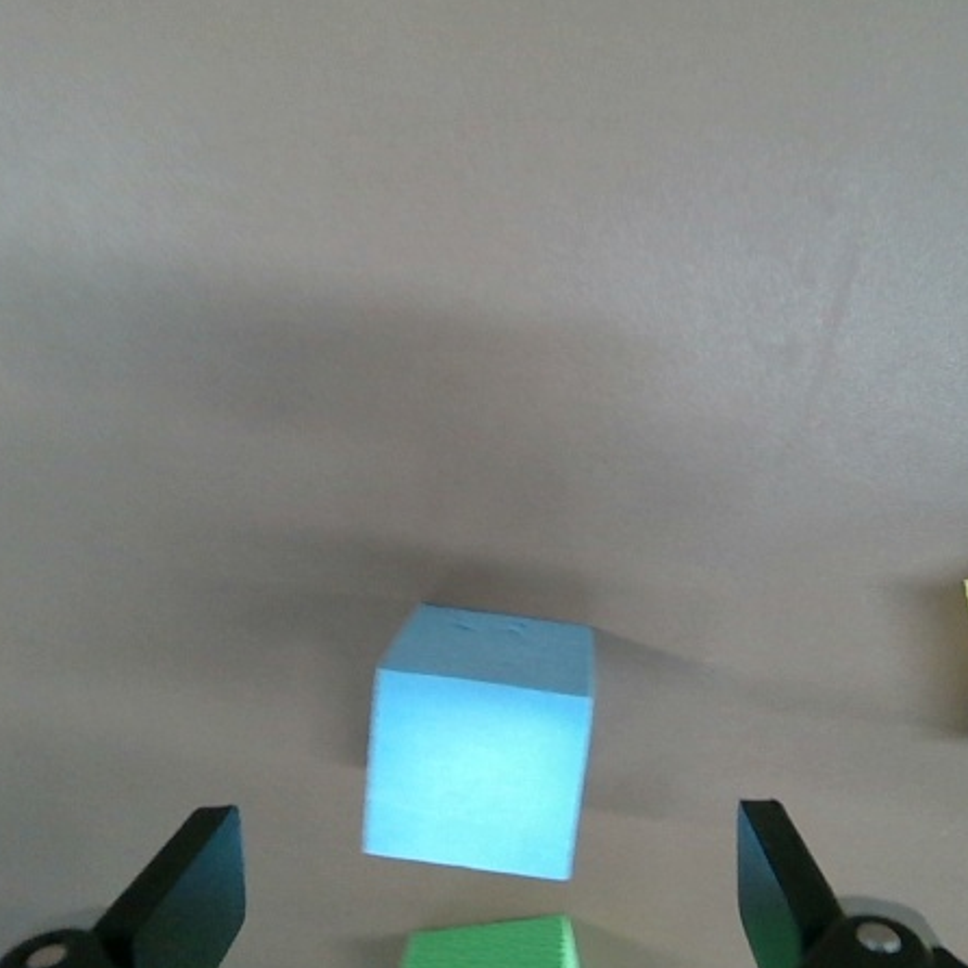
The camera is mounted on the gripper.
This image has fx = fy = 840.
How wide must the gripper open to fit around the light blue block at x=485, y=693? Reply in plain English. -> For the light blue block at x=485, y=693, the width is 6.1 cm.
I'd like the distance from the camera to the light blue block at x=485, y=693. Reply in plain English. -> The z-distance from the camera to the light blue block at x=485, y=693 is 23.4 cm.
